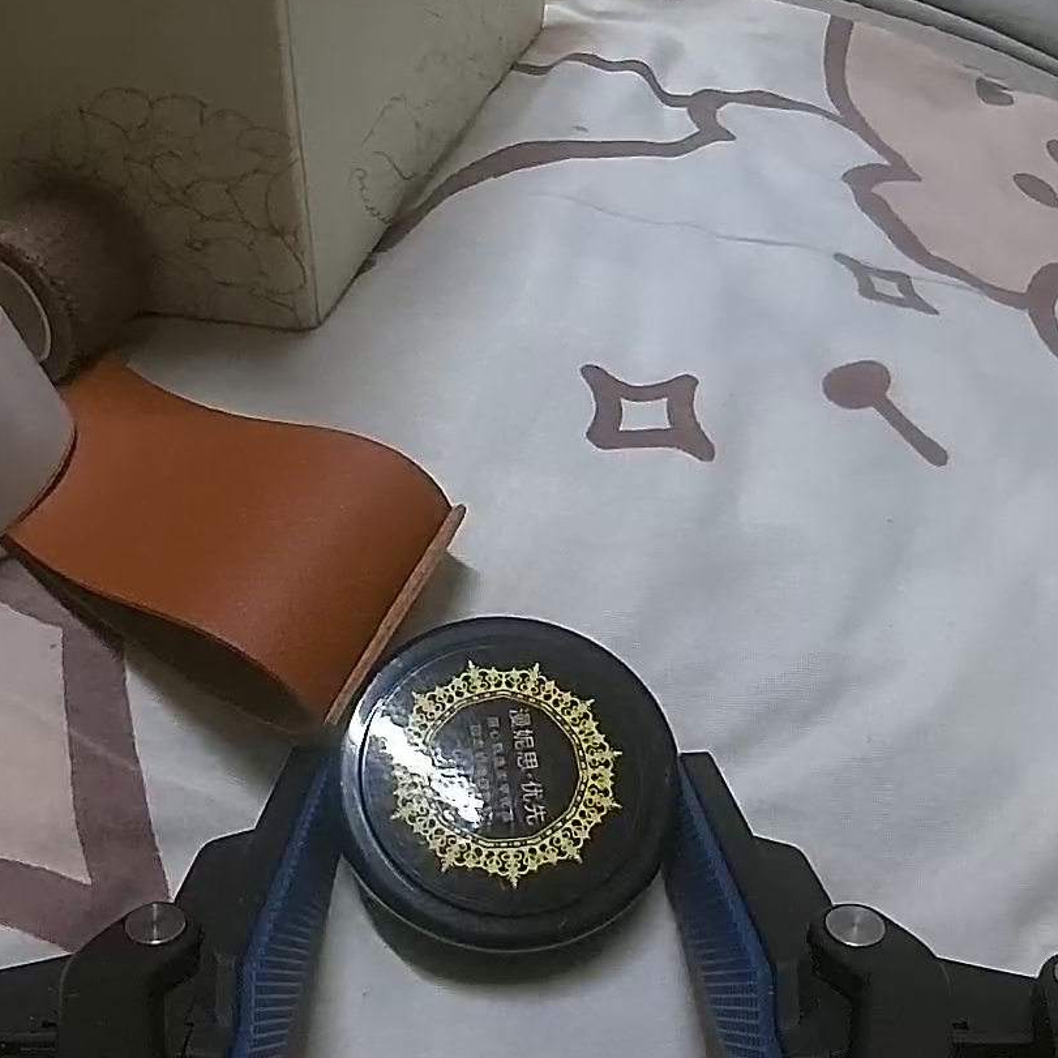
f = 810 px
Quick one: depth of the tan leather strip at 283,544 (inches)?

about 4 inches

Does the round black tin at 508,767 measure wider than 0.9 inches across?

yes

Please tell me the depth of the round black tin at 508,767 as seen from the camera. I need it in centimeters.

about 10 centimeters

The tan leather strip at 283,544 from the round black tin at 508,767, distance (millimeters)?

about 44 millimeters

